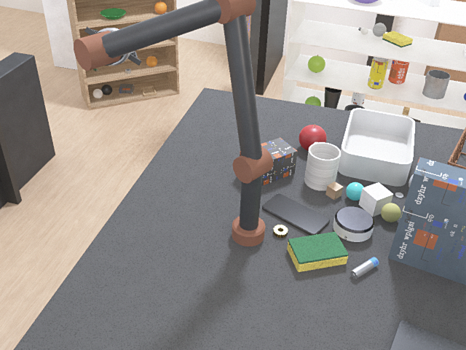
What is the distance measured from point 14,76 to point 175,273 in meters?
1.540

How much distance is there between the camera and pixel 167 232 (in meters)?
1.087

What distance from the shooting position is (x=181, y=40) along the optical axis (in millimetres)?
3847

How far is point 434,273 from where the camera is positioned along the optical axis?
1013 mm

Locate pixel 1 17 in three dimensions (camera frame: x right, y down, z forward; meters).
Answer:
(-1.882, -1.278, 4.103)

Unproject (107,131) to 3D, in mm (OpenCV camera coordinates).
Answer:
(-691, -239, 2774)

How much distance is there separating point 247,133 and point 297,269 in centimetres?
29.5

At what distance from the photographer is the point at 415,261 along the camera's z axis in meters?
1.018

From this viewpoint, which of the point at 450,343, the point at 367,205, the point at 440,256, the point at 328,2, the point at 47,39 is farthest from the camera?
the point at 47,39

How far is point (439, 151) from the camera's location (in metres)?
1.379

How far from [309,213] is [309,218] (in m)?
0.018

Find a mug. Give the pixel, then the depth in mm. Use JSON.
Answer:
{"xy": [322, 168], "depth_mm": 1182}

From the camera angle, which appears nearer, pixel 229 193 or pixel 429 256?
pixel 429 256

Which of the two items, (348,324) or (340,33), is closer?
(348,324)

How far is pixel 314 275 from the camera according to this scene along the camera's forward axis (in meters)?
1.000

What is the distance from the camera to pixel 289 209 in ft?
3.766

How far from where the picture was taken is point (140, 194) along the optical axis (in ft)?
3.895

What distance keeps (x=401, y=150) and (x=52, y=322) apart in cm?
96.9
